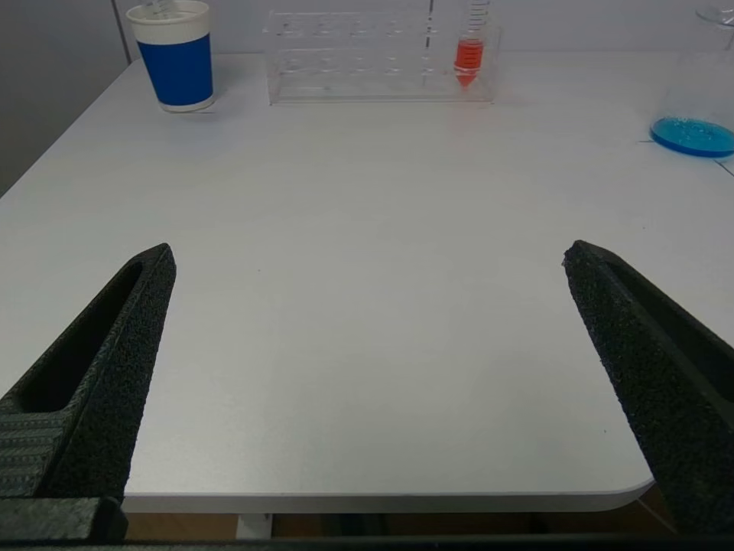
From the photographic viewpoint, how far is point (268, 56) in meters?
0.558

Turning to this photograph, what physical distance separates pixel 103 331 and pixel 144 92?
55.7 cm

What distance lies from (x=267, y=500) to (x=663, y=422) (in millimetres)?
176

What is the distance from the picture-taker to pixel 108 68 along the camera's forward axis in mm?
676

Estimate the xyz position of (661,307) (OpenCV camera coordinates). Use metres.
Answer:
(0.056, 0.006, 0.098)

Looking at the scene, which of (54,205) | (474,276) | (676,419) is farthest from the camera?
(54,205)

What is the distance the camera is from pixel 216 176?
0.410 metres

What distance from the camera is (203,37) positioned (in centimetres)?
46.8

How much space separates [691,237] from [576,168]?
0.355 ft

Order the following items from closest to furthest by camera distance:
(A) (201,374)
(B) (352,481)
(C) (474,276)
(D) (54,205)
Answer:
(B) (352,481) < (A) (201,374) < (C) (474,276) < (D) (54,205)

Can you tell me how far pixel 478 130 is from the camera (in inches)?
18.96

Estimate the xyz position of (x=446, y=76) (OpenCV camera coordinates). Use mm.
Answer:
(85, -215, 534)

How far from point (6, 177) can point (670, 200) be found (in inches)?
38.91

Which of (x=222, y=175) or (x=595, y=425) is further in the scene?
(x=222, y=175)

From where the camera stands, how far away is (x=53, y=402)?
0.078 metres

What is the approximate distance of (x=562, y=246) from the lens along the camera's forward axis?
346 mm

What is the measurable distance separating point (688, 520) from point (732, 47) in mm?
436

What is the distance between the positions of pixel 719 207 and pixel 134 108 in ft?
1.808

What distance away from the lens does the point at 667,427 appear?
0.086 meters

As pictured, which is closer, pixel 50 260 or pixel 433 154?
pixel 50 260

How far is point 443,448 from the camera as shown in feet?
0.763

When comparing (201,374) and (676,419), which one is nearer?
(676,419)

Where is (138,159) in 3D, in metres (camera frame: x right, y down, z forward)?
(-0.207, -0.105, 0.432)
